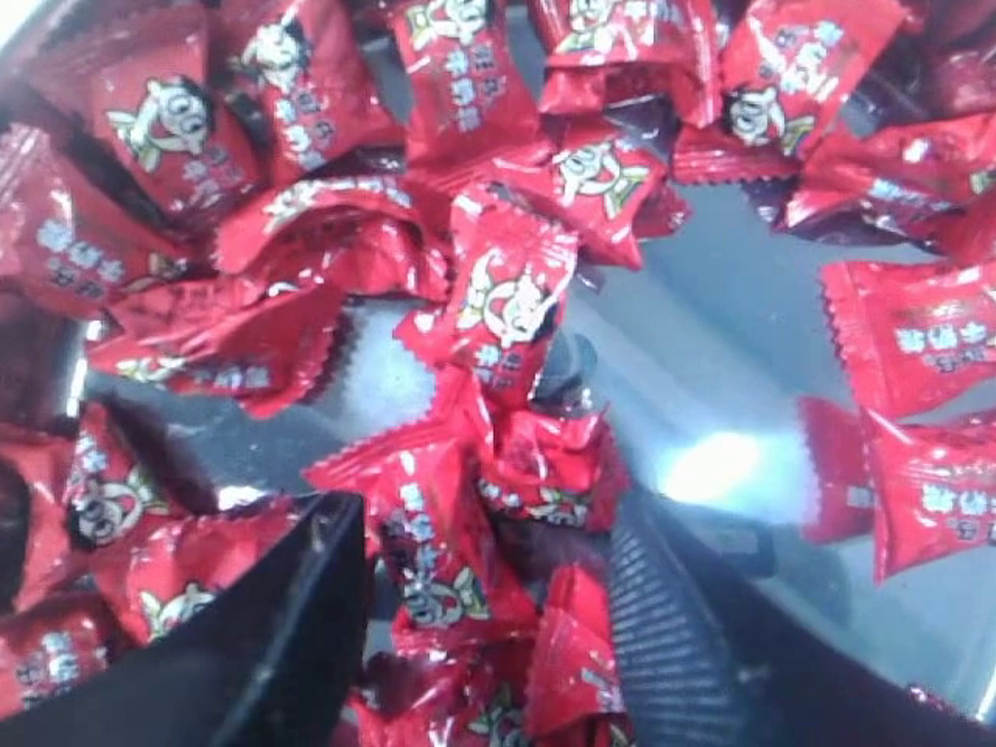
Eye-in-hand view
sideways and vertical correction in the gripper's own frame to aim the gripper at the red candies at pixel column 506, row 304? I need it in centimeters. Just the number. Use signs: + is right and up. (0.3, 3.3)
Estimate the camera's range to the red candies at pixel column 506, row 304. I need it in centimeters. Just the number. 12.8
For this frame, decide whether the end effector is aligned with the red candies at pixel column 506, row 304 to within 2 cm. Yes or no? No
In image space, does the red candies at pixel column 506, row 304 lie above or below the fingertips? Above
